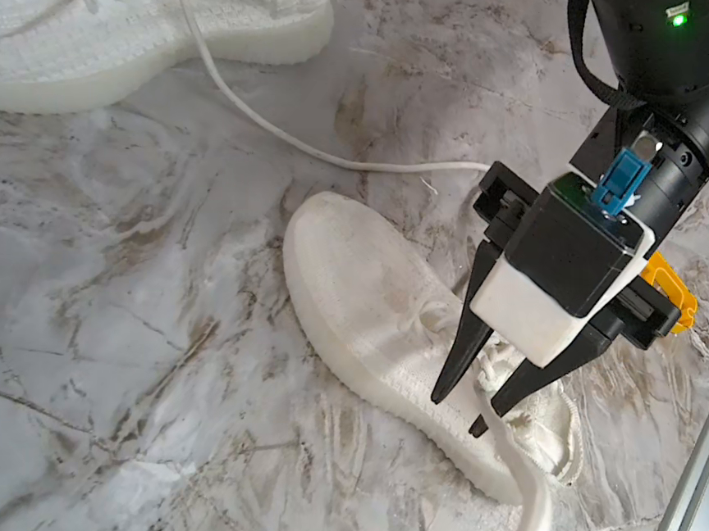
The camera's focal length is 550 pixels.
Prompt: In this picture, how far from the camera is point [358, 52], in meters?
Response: 0.456 meters

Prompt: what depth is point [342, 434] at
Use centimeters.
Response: 35.2 centimeters

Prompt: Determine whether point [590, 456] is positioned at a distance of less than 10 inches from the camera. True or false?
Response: false

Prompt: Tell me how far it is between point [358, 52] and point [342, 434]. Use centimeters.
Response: 27.4 centimeters

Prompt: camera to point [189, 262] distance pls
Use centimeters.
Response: 36.7 centimeters

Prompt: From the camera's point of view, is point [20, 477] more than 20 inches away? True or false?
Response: false

